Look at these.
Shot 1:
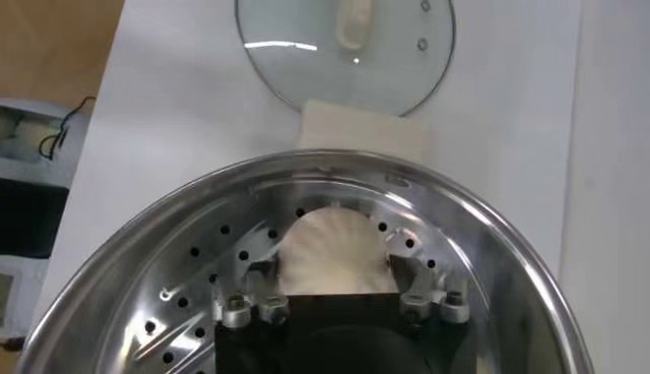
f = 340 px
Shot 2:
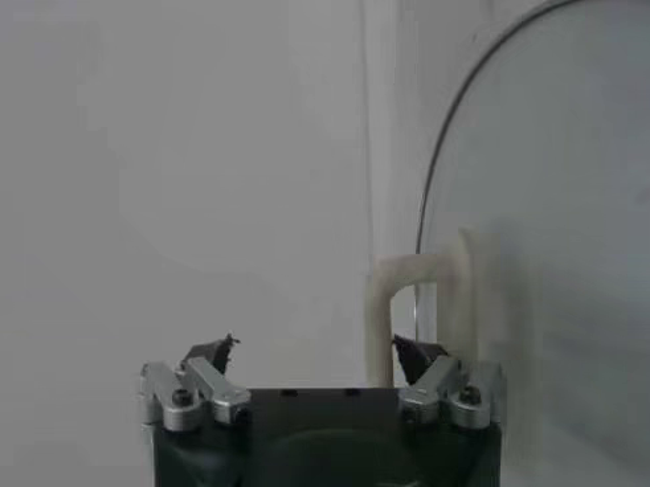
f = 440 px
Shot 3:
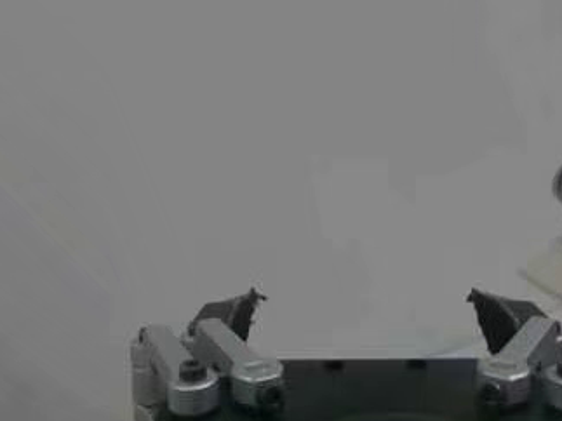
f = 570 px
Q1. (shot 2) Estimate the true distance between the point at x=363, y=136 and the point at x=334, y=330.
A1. 9.4 inches.

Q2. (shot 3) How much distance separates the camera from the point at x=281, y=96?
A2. 24.2 inches.

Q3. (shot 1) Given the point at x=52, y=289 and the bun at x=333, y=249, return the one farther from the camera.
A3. The point at x=52, y=289.

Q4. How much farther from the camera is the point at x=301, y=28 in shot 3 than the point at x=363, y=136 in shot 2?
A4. 4.5 inches.

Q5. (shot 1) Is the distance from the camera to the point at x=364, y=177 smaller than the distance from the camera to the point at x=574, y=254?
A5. Yes.

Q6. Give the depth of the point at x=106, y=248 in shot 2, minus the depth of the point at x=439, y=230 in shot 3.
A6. -5.8 inches.

